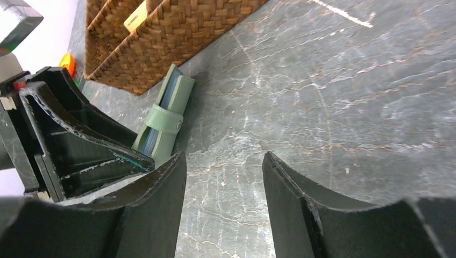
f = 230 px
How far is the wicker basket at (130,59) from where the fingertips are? The fingertips are 208 mm from the wicker basket at (130,59).
